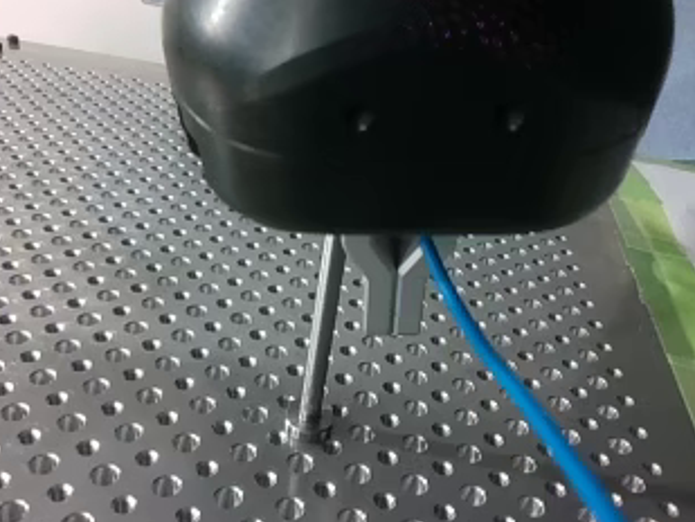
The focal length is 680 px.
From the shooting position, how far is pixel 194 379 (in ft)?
0.867

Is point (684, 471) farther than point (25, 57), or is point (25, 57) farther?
point (25, 57)

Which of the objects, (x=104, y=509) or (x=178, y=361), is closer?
(x=104, y=509)

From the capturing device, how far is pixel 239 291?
0.324 meters

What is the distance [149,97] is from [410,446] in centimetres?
41.7

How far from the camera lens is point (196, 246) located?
360 mm

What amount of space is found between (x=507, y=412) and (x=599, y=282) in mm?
147

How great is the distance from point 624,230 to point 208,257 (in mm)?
279

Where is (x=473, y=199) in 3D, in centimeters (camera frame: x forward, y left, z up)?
(9.2, -1.7, 0.8)

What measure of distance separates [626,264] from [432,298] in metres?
0.139

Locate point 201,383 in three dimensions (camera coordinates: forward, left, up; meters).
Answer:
(0.262, 0.056, -0.047)

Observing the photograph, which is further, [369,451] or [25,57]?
[25,57]

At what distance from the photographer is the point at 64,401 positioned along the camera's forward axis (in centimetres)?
24.7

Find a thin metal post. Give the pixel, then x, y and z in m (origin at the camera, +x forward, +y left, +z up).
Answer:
[316, 340], at (0.229, 0.011, -0.027)

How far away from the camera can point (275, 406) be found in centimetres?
25.7

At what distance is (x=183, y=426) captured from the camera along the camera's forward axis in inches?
9.46

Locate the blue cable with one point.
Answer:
(511, 388)

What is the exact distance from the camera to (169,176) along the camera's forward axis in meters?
0.432

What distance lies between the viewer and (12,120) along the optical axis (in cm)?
47.4
